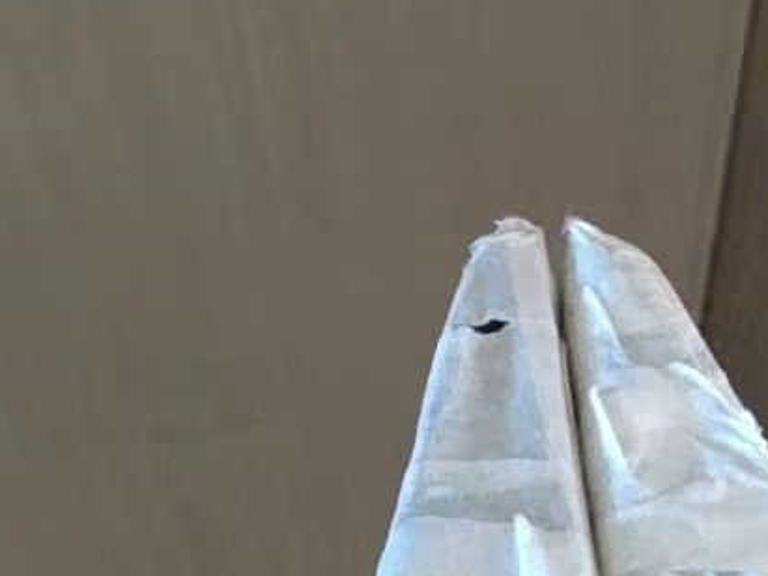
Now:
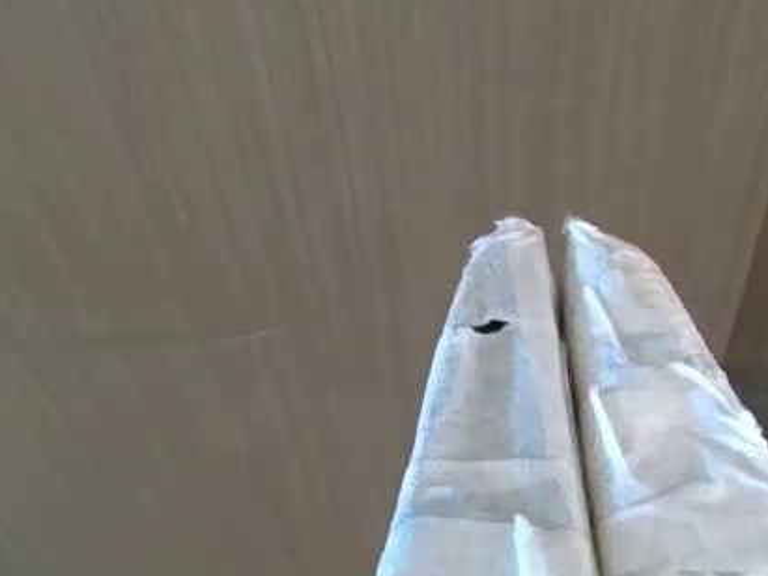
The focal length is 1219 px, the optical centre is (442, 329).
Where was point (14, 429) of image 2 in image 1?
[47, 524]
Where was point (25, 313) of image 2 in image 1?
[70, 404]
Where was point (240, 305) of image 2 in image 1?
[257, 397]
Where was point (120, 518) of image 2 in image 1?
out of view
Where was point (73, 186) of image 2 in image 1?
[123, 281]
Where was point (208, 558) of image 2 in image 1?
out of view
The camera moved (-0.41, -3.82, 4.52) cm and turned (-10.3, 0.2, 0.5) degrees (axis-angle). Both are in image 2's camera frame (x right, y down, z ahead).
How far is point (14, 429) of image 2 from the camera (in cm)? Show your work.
Same point in image 1: (47, 524)
Lens distortion: small
Without the rotation = (47, 524) rotated by (10.3, -0.2, -0.5) degrees = (48, 307)
Disparity in y = 307 − 429 = -122 px
Pixels from centre = 307 − 329 = -22 px
Depth = (focal length × move down − pixels from centre × move ahead) / disparity = (1219 × (-3.82) − (-22) × 4.52) / (-122) = (-4656.58 − (-99.44)) / (-122) = -4557.14 / (-122) = 37.4 cm
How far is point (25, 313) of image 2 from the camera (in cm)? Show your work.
Same point in image 1: (70, 404)
Lens distortion: small
Without the rotation = (70, 404) rotated by (10.3, -0.2, -0.5) degrees = (63, 187)
Disparity in y = 187 − 313 = -126 px
Pixels from centre = 187 − 329 = -142 px
Depth = (focal length × move down − pixels from centre × move ahead) / disparity = (1219 × (-3.82) − (-142) × 4.52) / (-126) = (-4656.58 − (-641.84)) / (-126) = -4014.74 / (-126) = 31.9 cm
